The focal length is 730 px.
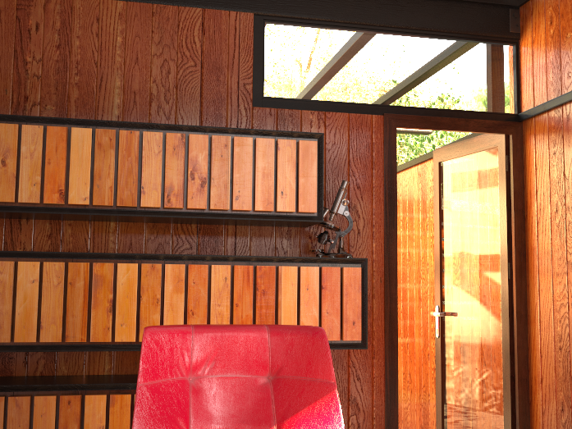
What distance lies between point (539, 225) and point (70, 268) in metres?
2.19

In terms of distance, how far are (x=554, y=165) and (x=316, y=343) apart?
1.82 meters

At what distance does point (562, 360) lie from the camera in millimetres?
3316

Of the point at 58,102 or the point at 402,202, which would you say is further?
the point at 402,202

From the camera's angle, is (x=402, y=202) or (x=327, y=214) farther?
(x=402, y=202)

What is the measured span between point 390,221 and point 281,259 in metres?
0.69

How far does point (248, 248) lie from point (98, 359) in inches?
32.1

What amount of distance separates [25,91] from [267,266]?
132 centimetres

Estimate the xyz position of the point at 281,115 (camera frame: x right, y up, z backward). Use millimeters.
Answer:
(-23, 470, -3445)

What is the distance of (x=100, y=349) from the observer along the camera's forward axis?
9.45ft

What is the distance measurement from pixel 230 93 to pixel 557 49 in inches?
61.3

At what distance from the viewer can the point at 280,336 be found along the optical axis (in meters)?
2.24

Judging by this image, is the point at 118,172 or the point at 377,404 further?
the point at 377,404

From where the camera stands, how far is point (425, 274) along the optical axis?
15.9 feet

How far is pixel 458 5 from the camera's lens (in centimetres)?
370

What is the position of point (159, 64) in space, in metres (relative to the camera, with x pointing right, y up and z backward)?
(-0.58, 0.69, -3.34)

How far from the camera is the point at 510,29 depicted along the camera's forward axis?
3754 millimetres

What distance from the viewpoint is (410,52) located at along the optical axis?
365cm

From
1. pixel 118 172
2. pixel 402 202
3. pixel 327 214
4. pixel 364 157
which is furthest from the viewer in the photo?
pixel 402 202

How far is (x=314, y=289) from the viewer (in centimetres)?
307

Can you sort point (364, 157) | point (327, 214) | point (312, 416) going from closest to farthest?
point (312, 416)
point (327, 214)
point (364, 157)

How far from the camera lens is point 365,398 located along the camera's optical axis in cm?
340

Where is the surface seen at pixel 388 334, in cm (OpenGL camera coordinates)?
(49, -57, -345)
